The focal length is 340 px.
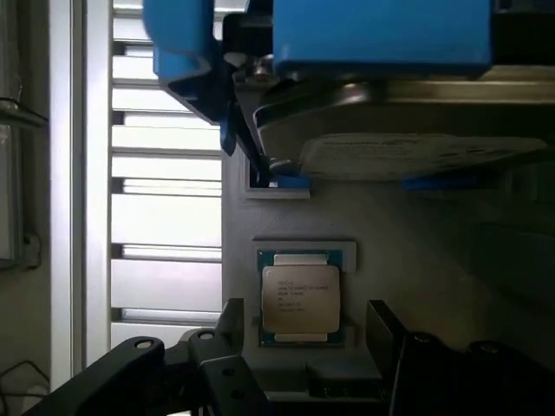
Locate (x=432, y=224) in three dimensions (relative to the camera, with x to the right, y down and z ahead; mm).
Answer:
(89, 7, 194)

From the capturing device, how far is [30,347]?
41.64 inches

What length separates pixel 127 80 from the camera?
0.201 m

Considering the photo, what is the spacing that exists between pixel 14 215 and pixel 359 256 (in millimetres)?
1074

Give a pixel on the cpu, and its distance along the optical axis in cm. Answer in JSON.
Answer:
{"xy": [302, 300], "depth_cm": 18.4}

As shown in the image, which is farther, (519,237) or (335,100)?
(519,237)

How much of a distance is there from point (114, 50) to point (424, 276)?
0.225 metres

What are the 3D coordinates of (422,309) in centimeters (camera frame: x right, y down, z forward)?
(8.5, 5.7, 19.7)

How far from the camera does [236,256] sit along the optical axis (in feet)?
0.644

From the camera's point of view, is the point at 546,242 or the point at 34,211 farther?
the point at 34,211

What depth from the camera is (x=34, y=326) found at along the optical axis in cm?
105.2

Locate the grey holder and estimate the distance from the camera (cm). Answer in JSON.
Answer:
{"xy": [349, 256], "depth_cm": 18.6}

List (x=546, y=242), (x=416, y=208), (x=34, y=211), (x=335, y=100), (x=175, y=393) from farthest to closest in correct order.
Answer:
(x=34, y=211), (x=416, y=208), (x=546, y=242), (x=175, y=393), (x=335, y=100)

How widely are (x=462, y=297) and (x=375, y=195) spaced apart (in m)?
0.078

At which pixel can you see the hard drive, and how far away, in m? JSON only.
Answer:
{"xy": [389, 139], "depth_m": 0.077}

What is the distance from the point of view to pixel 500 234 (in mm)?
170

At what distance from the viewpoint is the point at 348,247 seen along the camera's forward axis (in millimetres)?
186

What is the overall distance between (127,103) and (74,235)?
85mm

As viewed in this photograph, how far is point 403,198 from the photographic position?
7.64 inches

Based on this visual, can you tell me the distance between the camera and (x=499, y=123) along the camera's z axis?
62 mm
